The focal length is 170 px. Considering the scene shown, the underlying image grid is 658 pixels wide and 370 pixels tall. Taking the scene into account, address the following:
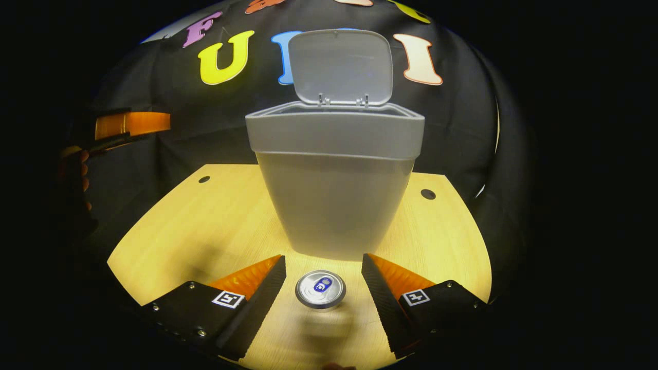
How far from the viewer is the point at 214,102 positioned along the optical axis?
485 mm

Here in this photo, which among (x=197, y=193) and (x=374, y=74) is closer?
(x=374, y=74)

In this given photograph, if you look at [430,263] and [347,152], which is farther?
[430,263]

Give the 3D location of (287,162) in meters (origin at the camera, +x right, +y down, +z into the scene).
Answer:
(-0.040, -0.030, 0.162)

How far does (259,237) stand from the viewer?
1.089 ft

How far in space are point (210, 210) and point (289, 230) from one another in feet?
1.02

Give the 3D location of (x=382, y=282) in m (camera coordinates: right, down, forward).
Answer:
(0.039, 0.074, 0.093)

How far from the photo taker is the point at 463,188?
1.940 feet

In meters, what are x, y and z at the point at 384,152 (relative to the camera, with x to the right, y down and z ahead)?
(0.052, -0.037, 0.139)

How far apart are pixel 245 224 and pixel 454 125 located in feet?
2.65

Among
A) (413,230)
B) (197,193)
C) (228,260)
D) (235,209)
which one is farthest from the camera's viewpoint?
(197,193)

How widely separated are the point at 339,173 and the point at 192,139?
0.85 meters

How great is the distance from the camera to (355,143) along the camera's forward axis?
137mm

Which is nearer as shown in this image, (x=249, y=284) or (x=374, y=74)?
(x=249, y=284)

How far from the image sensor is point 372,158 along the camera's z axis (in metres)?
0.14

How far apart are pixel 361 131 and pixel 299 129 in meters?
0.05

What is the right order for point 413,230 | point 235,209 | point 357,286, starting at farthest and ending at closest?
1. point 235,209
2. point 413,230
3. point 357,286

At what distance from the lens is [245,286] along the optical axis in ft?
0.27

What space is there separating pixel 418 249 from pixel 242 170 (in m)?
0.65

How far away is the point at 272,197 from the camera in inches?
8.25

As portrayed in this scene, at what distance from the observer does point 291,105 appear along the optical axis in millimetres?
244

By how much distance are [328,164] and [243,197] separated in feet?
1.27

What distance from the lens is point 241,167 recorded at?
60.6 cm
